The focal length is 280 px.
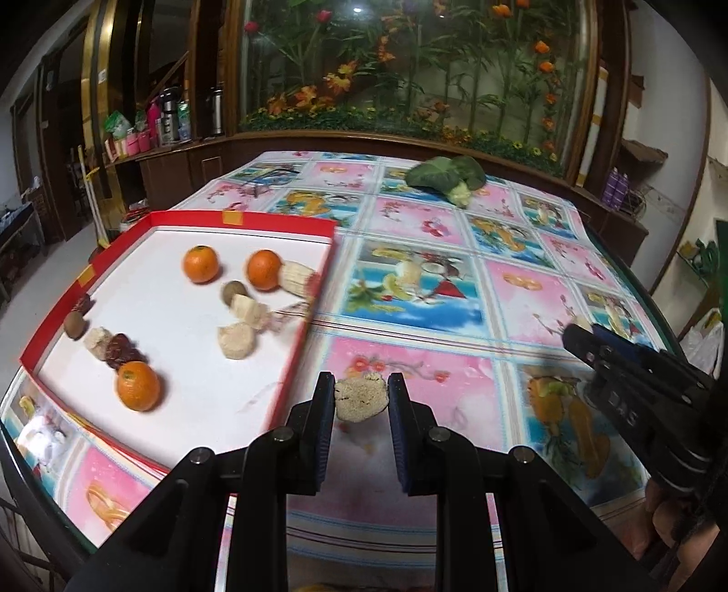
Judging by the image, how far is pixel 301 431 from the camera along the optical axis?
3.13 inches

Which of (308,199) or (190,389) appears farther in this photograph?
(308,199)

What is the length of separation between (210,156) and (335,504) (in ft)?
5.16

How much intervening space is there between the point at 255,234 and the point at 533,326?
30.8 cm

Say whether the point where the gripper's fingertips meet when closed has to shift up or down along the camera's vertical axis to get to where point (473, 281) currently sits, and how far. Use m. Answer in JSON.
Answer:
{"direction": "up", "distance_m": 0.062}

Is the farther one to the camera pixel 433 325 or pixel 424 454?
pixel 433 325

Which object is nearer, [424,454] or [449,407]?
[424,454]

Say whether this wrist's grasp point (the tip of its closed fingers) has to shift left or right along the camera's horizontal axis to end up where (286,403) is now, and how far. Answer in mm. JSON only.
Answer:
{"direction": "left", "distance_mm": 44}

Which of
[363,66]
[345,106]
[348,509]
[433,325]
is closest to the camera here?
[348,509]

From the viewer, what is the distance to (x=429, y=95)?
1.02 m

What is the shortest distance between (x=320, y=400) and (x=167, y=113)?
1.96m

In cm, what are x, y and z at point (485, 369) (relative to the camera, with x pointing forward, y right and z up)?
(19.3, 9.3, -4.6)

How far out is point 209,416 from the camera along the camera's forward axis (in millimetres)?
144

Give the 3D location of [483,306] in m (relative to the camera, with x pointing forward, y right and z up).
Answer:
(0.247, 0.115, 0.001)

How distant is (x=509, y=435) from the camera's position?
0.15 metres

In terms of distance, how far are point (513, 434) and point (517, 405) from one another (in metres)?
0.02

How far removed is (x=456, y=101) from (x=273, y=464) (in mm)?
1477

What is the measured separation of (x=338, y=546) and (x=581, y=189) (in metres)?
1.76

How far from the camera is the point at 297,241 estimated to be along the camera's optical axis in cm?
29.6

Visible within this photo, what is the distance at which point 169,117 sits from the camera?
1104 mm

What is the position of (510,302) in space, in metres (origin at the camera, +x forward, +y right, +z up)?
(0.255, 0.151, 0.006)

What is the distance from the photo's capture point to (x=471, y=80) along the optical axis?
0.92 m

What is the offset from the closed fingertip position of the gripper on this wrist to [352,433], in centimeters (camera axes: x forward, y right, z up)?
(2.2, -0.4, -3.8)

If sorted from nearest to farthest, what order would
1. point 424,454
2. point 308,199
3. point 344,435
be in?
point 424,454 < point 344,435 < point 308,199

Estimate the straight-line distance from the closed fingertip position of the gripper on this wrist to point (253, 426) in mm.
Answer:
74

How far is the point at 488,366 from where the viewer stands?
195mm

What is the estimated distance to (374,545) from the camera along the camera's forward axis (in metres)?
0.10
